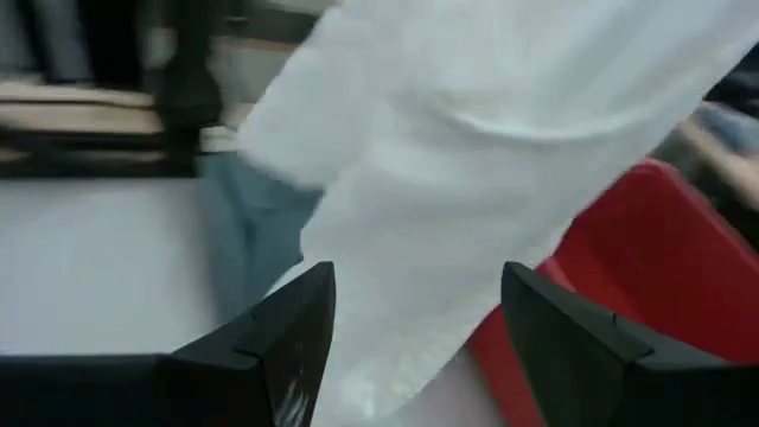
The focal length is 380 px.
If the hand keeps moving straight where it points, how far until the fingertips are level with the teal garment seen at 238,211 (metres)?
0.35m
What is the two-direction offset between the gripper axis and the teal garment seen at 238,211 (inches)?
left by 8in / down by 4in
